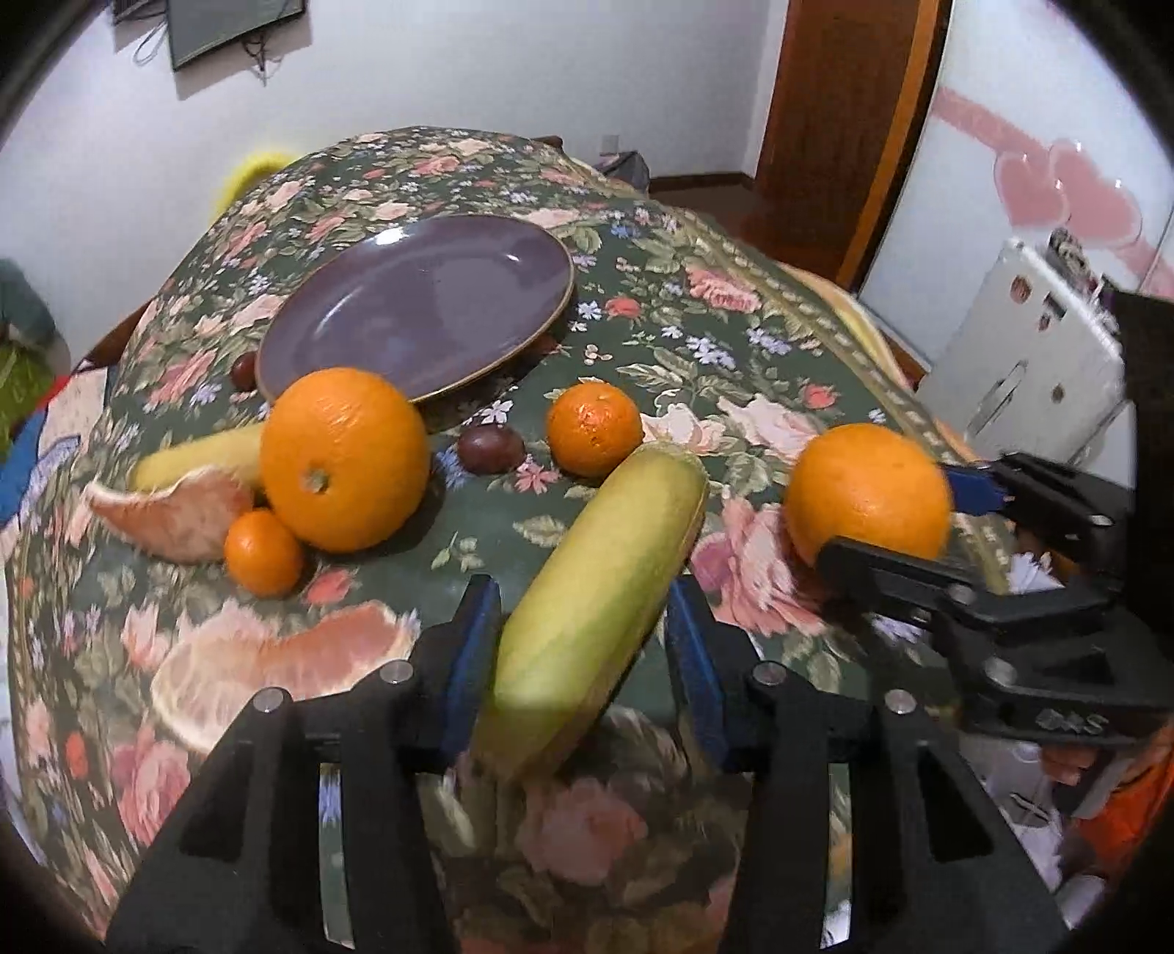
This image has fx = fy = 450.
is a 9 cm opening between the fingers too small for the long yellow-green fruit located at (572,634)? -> no
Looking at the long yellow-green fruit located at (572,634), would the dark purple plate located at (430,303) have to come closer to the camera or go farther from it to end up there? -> closer
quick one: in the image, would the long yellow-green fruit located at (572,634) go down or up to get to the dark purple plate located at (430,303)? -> up
